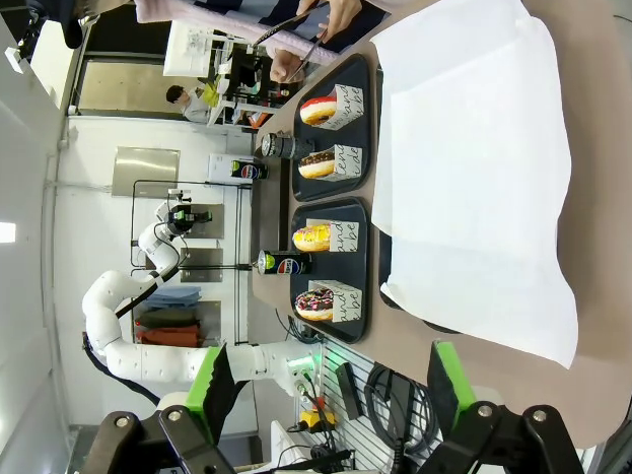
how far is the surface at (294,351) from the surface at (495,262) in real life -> about 87.6 centimetres
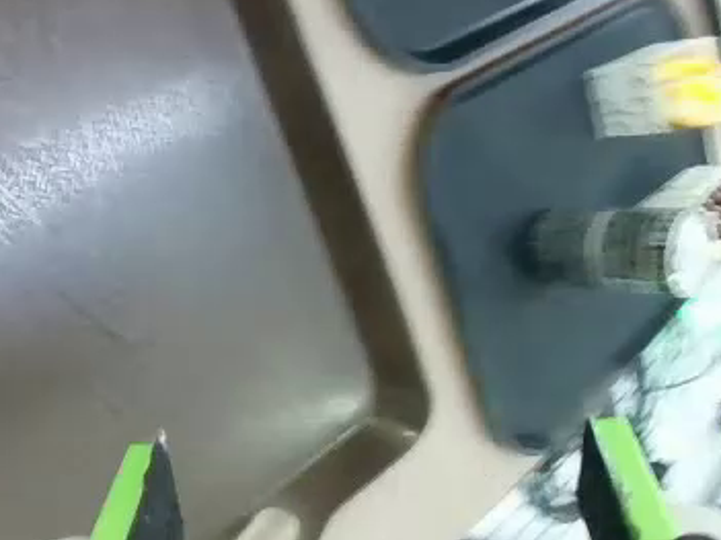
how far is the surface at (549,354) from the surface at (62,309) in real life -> about 33.6 centimetres
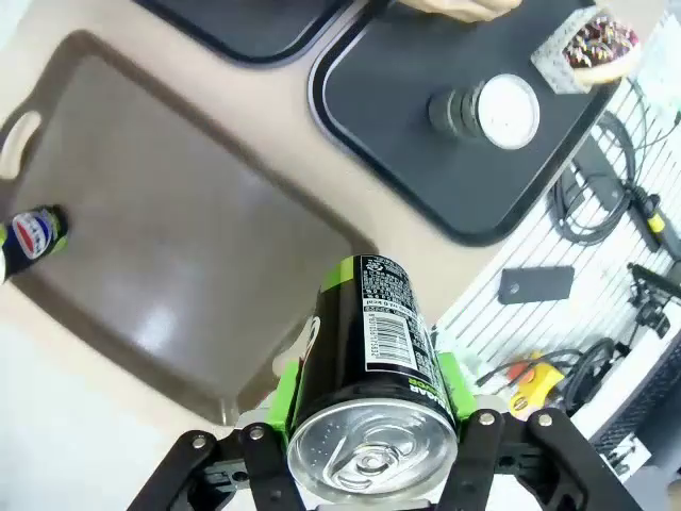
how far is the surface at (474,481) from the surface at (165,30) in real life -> about 39.1 centimetres
